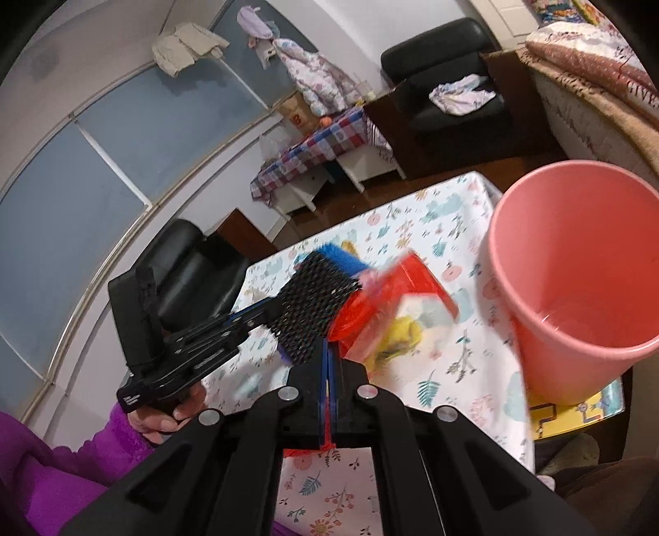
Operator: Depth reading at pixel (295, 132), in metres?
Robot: 2.09 m
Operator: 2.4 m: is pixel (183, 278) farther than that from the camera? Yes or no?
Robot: no
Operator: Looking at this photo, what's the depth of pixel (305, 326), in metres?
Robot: 0.23 m
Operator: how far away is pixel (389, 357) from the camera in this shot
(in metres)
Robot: 0.23 m
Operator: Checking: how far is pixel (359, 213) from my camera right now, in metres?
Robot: 1.56 m
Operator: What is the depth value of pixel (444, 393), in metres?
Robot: 0.17 m
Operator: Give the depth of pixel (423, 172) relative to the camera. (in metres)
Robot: 1.32 m
